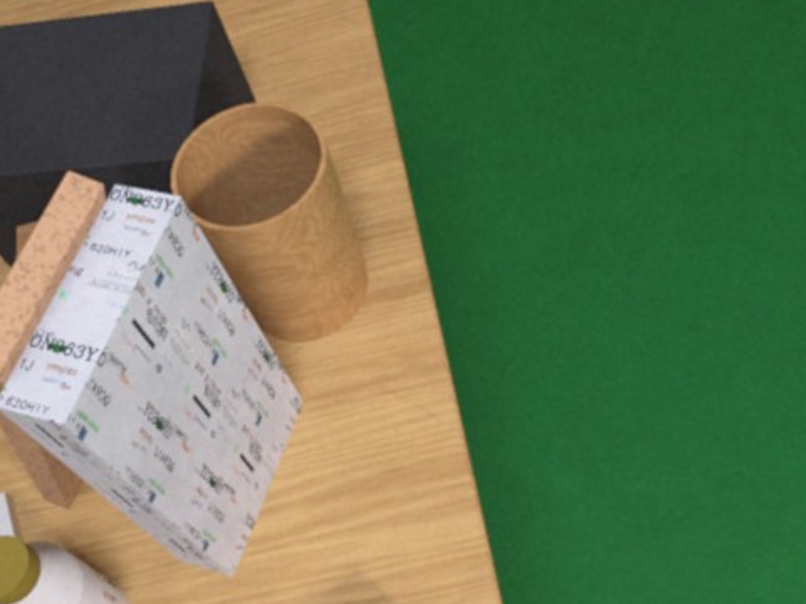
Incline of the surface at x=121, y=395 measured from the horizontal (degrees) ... 90 deg
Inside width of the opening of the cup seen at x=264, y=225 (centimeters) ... 8.0 cm
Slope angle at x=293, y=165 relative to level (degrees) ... 89 deg
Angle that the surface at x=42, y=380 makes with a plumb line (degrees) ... 90 deg
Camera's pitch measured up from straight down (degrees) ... 32 deg
